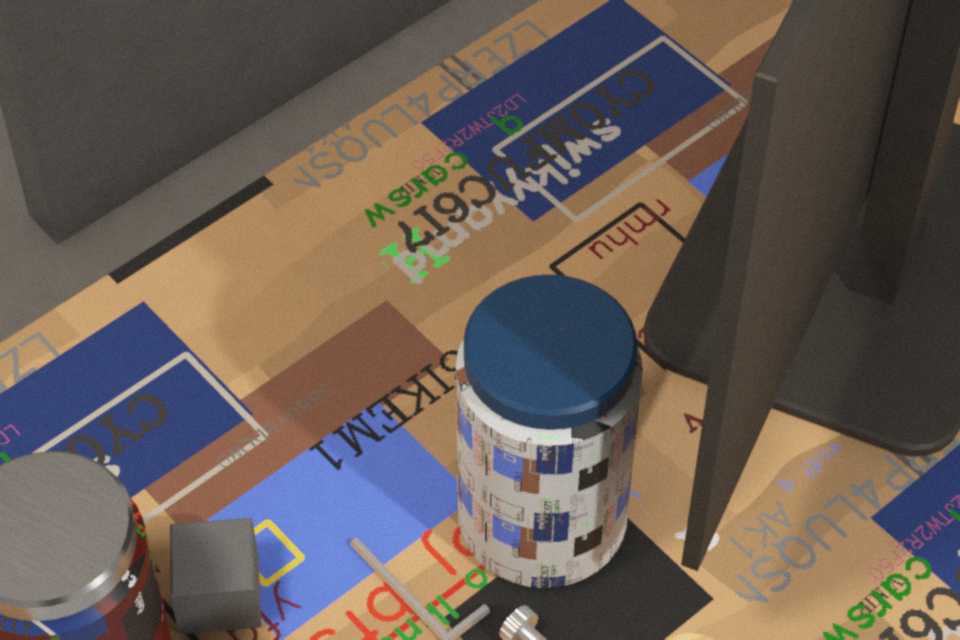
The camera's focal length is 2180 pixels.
1. Is the cube near [215, 575] nearer than 19 inches to the camera or not? (Y/N)
N.
2. From the camera, how far is the hex key near [414, 601] in inches?
41
3. Need depth of the jar near [546, 429] from the camera. Use inches.
37
4. What's the straight distance from the hex key near [414, 601] over to the jar near [546, 429] in inches?
6
5. Does the spot at pixel [587, 133] fall at a range of less than 20 inches from the camera? (Y/N)
N.
6. What is the Euclidean distance between the spot at pixel [587, 133] and the cube near [215, 575] in inches?
14
